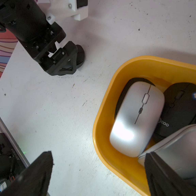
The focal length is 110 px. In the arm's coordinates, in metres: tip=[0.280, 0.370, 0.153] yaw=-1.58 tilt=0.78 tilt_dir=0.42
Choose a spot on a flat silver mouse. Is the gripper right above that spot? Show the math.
Flat silver mouse: at (135, 119)
Spot straight below the gripper: (123, 143)
Gap right in the image: about 0.020 m
Gap up in the image: about 0.032 m
Image right, in the arm's axes = (cos(yaw), sin(yaw)) = (cos(-1.58), sin(-1.58)) = (-0.009, -1.000)
Image up, in the arm's axes = (-sin(yaw), cos(yaw)) = (1.000, -0.009)
Move = gap right * image right + gap up * image up = 0.020 * (-0.009, -1.000) + 0.032 * (1.000, -0.009) = (0.032, -0.020) m
Goal = tip + move = (0.280, 0.370) + (0.032, -0.020) = (0.312, 0.350) m
Distance to move = sqrt(0.032^2 + (-0.020)^2) = 0.038 m
Lined up (within 0.02 m)? 0.038 >= 0.02, so no
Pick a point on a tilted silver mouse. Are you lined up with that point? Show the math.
Tilted silver mouse: at (190, 151)
Spot straight below the gripper: (123, 143)
Gap right in the image: about 0.080 m
Gap up in the image: about -0.001 m
Image right, in the arm's axes = (cos(yaw), sin(yaw)) = (cos(-1.58), sin(-1.58)) = (-0.009, -1.000)
Image up, in the arm's axes = (-sin(yaw), cos(yaw)) = (1.000, -0.009)
Move = gap right * image right + gap up * image up = 0.080 * (-0.009, -1.000) + (-0.001) * (1.000, -0.009) = (-0.002, -0.080) m
Goal = tip + move = (0.280, 0.370) + (-0.002, -0.080) = (0.278, 0.290) m
Distance to move = sqrt((-0.002)^2 + (-0.080)^2) = 0.080 m
Lined up (within 0.02 m)? 0.080 >= 0.02, so no
